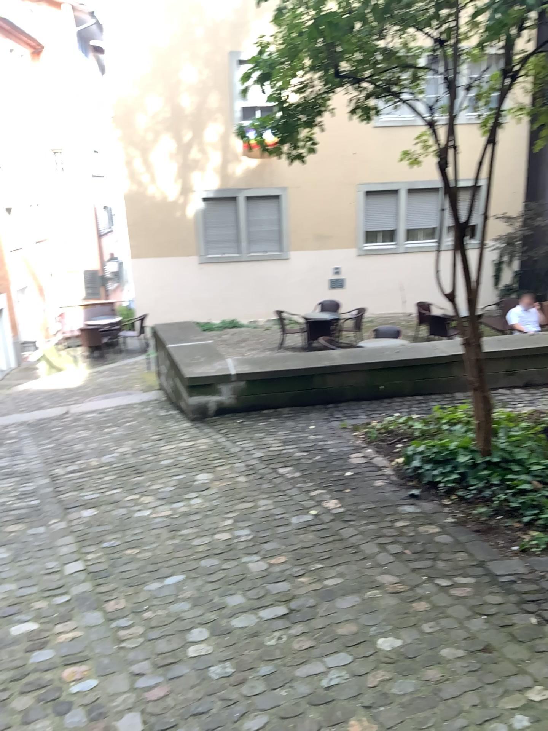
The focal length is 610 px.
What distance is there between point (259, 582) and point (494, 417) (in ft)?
7.75

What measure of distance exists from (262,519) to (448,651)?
132 cm

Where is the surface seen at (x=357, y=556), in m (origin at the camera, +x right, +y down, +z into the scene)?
(0.40, 0.94, 2.87)

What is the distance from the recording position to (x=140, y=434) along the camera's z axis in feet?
16.3

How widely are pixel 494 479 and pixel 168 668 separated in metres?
2.11

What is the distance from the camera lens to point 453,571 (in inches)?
107

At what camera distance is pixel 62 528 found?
10.9 feet

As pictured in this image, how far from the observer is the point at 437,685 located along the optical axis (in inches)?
79.6

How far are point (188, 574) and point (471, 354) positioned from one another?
216 centimetres

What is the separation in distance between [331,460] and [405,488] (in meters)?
0.66

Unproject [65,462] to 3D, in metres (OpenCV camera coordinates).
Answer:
(-1.51, 0.76, 4.43)

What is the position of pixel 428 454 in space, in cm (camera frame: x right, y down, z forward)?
(99, 61, 387)

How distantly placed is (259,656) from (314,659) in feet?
0.64

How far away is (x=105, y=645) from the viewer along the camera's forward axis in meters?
2.31

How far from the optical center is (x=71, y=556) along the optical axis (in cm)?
299

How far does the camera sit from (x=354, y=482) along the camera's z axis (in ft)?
12.3

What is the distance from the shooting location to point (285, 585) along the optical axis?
2.65 meters

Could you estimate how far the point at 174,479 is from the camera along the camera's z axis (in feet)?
12.9
